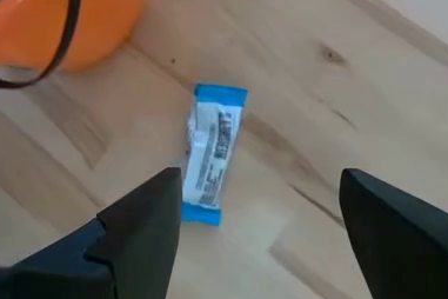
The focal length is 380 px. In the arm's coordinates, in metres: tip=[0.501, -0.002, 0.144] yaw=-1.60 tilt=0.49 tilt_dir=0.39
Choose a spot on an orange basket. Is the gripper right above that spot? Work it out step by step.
Orange basket: pixel (42, 28)
Spot straight below the gripper: (298, 171)
Gap right in the image ≈ -0.096 m
Gap up in the image ≈ 0.061 m
Image right, in the arm's axes = (cos(yaw), sin(yaw)) = (cos(-1.60), sin(-1.60)) = (-0.029, -1.000)
Image up, in the arm's axes = (-sin(yaw), cos(yaw)) = (1.000, -0.029)
Move = gap right * image right + gap up * image up = -0.096 * (-0.029, -1.000) + 0.061 * (1.000, -0.029) = (0.064, 0.094) m
New position = tip + move = (0.501, -0.002) + (0.064, 0.094) = (0.565, 0.092) m
Length of the move = sqrt(0.064^2 + 0.094^2) = 0.114 m
Lined up (within 0.02 m)? 0.114 >= 0.02, so no
